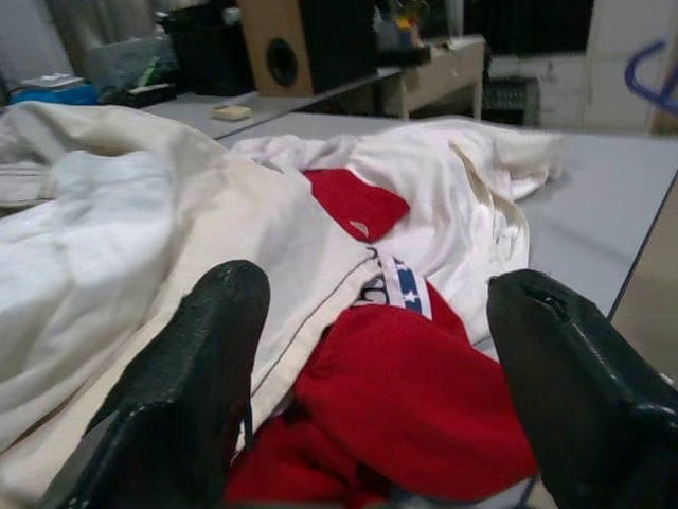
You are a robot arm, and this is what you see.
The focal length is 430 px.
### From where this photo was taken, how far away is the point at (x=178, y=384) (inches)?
2.4 inches.

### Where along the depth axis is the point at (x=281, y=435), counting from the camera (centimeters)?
18.1 centimeters.

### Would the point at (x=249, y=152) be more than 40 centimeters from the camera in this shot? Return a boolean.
True

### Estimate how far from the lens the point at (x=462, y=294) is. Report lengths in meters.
0.304 meters.

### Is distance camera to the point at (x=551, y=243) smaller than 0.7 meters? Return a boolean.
True

